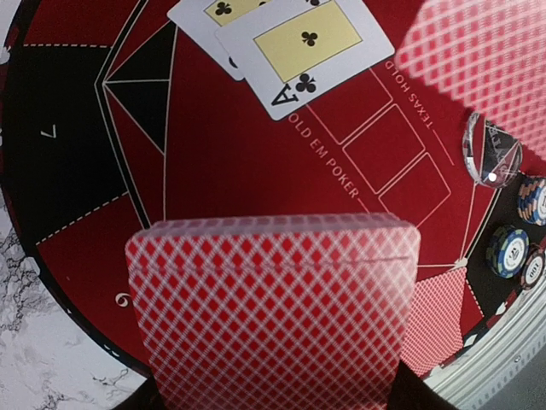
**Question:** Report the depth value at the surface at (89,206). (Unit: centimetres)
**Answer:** 15.0

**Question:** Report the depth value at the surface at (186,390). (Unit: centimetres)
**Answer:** 6.0

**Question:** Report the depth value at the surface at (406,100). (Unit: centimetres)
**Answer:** 15.5

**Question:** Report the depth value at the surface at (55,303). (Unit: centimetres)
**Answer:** 16.3

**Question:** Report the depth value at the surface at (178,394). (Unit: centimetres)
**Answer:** 6.1

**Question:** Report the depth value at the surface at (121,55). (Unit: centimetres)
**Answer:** 13.3

